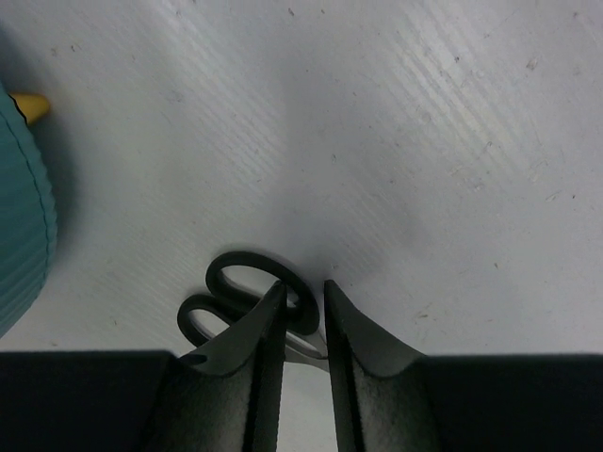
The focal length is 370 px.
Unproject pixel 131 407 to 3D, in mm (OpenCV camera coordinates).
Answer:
(-15, 15, 31)

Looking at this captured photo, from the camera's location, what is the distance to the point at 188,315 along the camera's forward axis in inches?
6.47

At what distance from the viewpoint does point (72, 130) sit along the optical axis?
127 mm

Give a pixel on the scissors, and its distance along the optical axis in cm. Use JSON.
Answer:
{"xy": [240, 295], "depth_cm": 15.3}

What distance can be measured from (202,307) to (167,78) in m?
0.090

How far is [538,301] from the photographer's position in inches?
5.75

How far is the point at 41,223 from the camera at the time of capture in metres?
0.114

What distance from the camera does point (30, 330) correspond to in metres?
0.178

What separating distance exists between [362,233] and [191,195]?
0.210 ft

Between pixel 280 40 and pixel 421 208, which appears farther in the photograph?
pixel 421 208

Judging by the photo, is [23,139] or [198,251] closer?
[23,139]

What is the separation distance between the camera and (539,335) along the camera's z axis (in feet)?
0.507

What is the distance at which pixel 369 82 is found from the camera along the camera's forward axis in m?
0.112

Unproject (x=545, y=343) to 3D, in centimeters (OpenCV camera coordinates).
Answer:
(10.1, 4.8, 15.6)

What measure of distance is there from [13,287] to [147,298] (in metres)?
0.057

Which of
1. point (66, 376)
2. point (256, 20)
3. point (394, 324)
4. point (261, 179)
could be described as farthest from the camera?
point (394, 324)

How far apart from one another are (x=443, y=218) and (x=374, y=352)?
0.238 ft

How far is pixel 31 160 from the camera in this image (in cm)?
10.8
